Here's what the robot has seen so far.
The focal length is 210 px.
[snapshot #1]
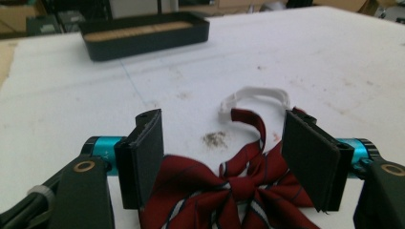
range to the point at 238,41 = 0.37 metres
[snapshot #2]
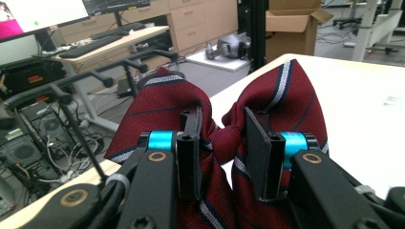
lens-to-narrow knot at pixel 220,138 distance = 0.10 metres
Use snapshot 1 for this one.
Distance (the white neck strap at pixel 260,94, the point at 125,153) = 0.19 metres
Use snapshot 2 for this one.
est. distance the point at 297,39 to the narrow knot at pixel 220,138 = 2.13 metres
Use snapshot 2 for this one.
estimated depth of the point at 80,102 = 2.25 metres
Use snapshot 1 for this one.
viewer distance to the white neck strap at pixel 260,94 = 0.23 metres
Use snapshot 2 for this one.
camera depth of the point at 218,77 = 2.29 metres
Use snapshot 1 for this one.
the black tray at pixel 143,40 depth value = 0.30 metres
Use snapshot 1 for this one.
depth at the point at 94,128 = 0.19 metres
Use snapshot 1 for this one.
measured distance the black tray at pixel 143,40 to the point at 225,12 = 3.01 metres
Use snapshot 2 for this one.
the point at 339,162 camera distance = 0.32 metres
